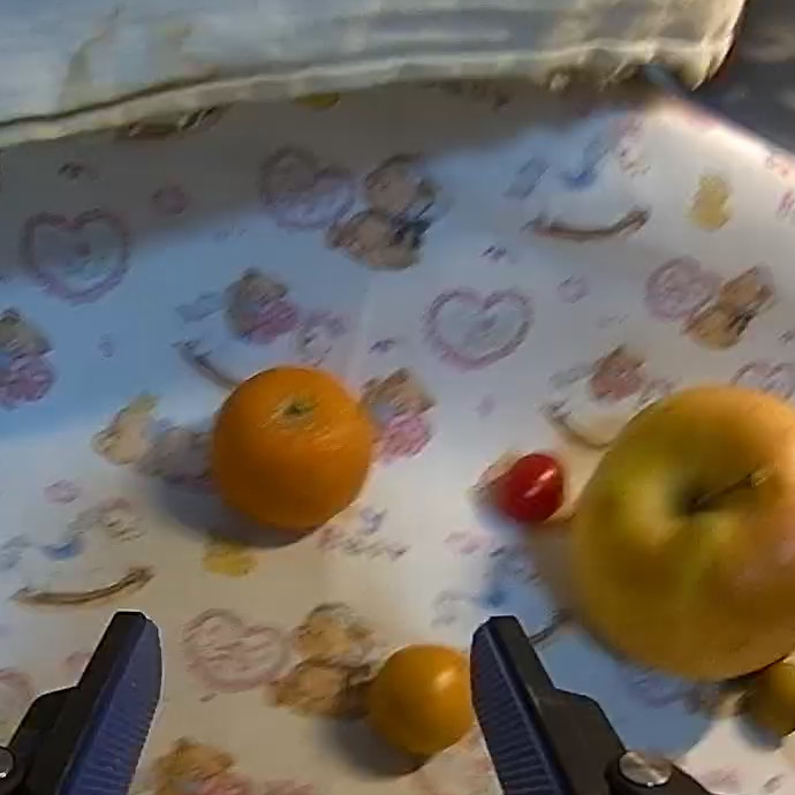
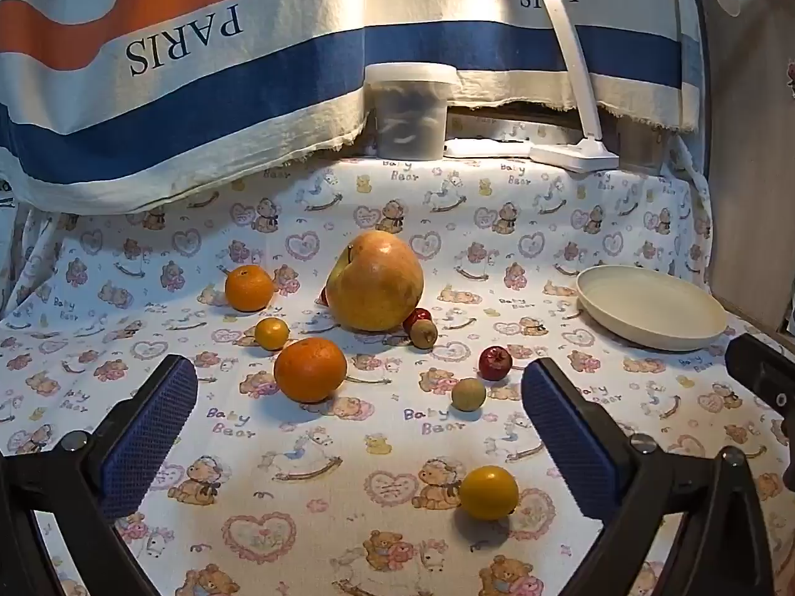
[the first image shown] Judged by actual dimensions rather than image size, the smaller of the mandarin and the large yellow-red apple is the mandarin.
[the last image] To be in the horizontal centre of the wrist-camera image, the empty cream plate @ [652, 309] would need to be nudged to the left.
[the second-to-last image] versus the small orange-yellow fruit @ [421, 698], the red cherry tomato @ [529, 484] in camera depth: farther
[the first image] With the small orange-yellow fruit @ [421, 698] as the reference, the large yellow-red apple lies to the right in the picture.
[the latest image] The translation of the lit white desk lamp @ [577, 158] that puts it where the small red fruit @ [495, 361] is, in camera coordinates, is 15.5 centimeters left, 18.9 centimeters down and 12.3 centimeters back.
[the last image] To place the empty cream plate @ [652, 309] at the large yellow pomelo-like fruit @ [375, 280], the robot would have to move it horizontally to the left in the image.
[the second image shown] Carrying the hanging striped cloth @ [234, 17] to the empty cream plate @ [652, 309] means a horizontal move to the right in the frame.
